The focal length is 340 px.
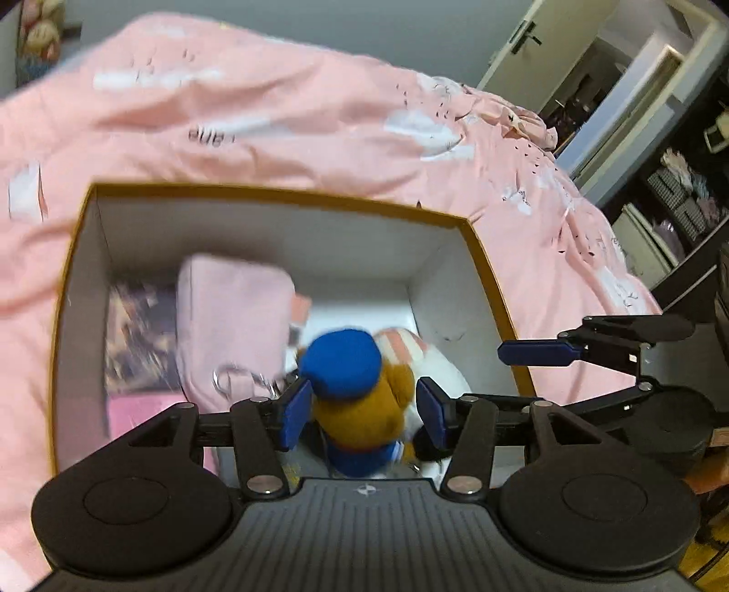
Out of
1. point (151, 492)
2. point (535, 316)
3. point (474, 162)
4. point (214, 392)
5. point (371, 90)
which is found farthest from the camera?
point (474, 162)

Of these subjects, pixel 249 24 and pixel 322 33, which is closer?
pixel 249 24

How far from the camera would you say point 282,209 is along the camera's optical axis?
0.749 ft

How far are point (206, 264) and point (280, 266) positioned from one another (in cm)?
7.2

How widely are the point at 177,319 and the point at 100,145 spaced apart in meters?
0.223

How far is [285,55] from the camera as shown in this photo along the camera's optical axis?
0.456m

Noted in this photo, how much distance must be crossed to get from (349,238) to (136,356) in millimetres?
192

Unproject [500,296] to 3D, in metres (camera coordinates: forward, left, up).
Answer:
(0.260, -0.108, 0.007)

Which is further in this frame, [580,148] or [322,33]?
[580,148]

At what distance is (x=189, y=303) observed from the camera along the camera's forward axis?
21.4cm

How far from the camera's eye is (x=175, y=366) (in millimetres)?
213

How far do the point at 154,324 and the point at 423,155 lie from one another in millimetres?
506

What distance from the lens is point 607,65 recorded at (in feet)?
9.310

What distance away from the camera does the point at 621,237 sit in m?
1.700

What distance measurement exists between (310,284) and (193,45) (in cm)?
68.9

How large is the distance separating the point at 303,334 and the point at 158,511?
252 millimetres

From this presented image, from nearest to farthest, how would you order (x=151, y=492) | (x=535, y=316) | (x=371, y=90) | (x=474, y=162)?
(x=151, y=492)
(x=535, y=316)
(x=371, y=90)
(x=474, y=162)

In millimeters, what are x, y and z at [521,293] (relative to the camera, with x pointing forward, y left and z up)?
(330, -162, 12)

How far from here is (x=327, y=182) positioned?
14.93 inches

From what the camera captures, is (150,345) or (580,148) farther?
(580,148)

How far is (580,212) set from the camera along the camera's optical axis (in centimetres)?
76.4

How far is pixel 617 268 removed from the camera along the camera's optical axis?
0.613 meters

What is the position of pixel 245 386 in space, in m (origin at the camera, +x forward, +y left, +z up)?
(0.212, 0.080, -0.054)
